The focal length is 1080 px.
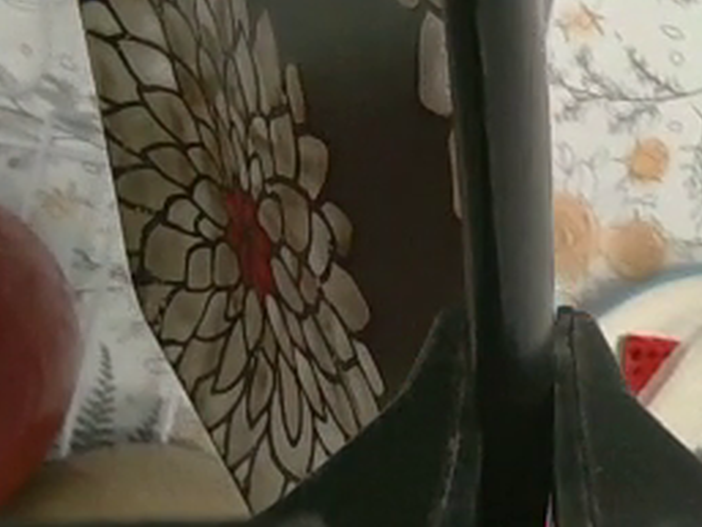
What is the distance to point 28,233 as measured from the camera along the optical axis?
0.364 meters

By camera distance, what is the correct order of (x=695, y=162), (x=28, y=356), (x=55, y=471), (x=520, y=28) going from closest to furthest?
(x=520, y=28)
(x=28, y=356)
(x=55, y=471)
(x=695, y=162)

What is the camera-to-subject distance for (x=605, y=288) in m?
0.452

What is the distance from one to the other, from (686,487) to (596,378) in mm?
29

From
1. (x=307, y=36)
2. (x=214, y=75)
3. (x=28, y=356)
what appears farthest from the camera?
(x=28, y=356)

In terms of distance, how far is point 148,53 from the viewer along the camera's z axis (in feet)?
0.737

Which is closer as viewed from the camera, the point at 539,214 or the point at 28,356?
the point at 539,214

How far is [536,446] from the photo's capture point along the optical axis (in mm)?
110

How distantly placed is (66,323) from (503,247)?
26.0cm

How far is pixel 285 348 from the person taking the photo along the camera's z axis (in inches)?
8.27

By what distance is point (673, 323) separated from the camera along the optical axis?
451mm

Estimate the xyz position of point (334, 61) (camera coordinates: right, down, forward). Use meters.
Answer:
(-0.002, -0.030, 0.158)

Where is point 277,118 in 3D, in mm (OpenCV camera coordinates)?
(-12, -24, 184)

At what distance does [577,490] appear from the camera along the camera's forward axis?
0.276 ft

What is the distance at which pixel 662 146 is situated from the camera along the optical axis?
1.493 ft

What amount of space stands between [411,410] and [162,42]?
13.2 centimetres

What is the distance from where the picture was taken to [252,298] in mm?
219

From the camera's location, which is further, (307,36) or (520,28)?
(307,36)

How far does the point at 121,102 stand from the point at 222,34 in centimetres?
6.1

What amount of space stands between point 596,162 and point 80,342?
0.710 feet

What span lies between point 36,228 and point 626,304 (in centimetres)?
23.0

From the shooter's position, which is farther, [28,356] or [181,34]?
[28,356]

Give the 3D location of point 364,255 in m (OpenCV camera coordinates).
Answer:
(0.003, -0.001, 0.170)
